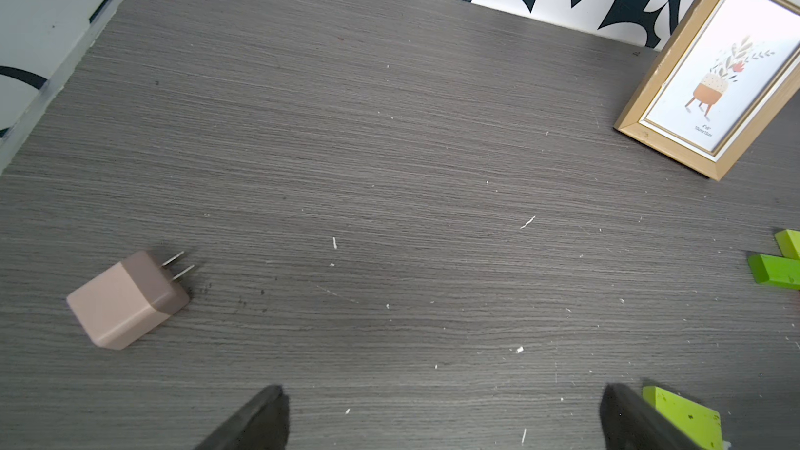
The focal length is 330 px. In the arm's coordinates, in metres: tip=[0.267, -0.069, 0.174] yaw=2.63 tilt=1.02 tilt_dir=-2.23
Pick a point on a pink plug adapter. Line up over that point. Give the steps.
Pink plug adapter: at (133, 298)
Going straight down, the gripper lands at: (388, 417)
Gap right in the image ≈ -0.166 m
Gap up in the image ≈ 0.059 m
Image right, in the arm's axes = (cos(yaw), sin(yaw)) = (cos(2.63), sin(2.63)) = (-0.872, 0.490)
Image up, in the arm's axes = (-sin(yaw), cos(yaw)) = (-0.490, -0.872)
Move = gap right · image right + gap up · image up = -0.166 · (-0.872, 0.490) + 0.059 · (-0.490, -0.872) = (0.116, -0.133) m
New position = tip + move = (0.267, -0.069) + (0.116, -0.133) = (0.383, -0.202) m
Distance to move = √(0.116² + (-0.133)²) = 0.176 m
Lined up before moving (within 0.02 m)? 0.176 ≥ 0.02, so no
